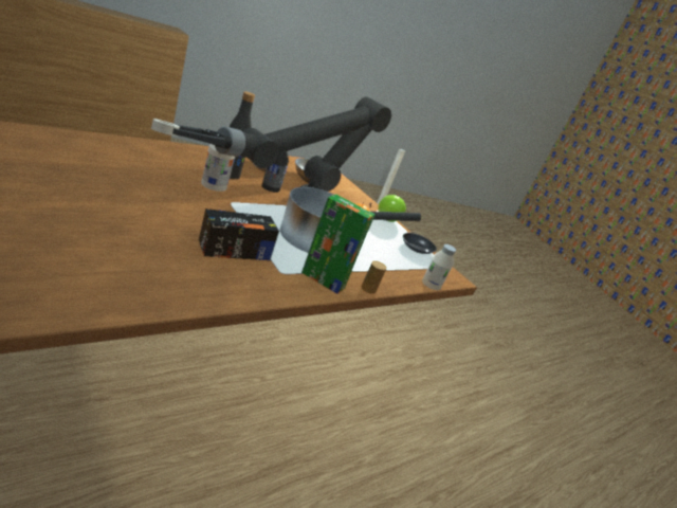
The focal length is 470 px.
Give an estimate of the distance between the box at (237, 235) and the bottle at (275, 174).
About 0.41m.
the depth at the box at (237, 235)?
Depth: 0.93m.
Is point (623, 434) more distant from the camera than 6m? Answer yes or no.
No
In this image, is the bottle at (275, 174) over 2m away from the camera? Answer yes or no.
No
